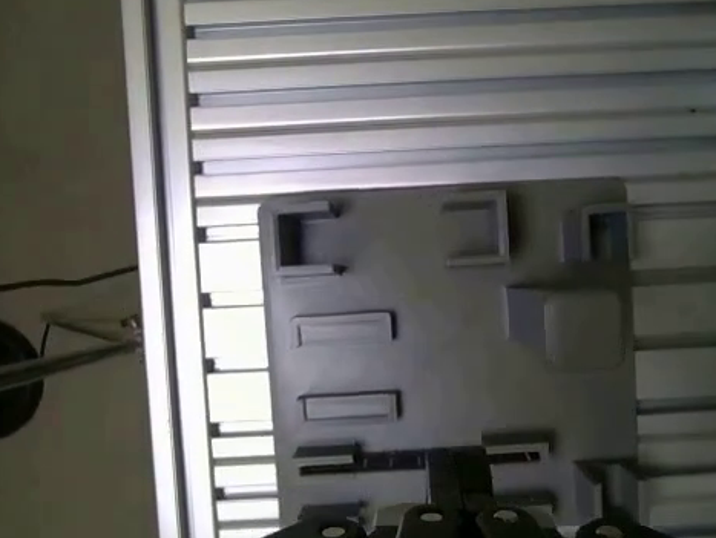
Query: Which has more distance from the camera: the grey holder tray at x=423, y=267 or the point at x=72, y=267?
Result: The point at x=72, y=267 is the farther one.
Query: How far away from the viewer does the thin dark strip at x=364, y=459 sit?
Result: 351 mm or so.
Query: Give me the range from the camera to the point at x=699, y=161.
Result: The camera is 348 mm from the point at x=699, y=161.
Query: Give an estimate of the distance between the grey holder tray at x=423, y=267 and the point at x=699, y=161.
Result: Around 176 mm, point to point.
